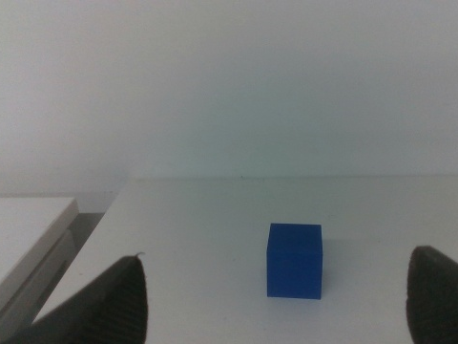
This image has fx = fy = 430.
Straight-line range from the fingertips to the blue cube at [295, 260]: 270 millimetres.
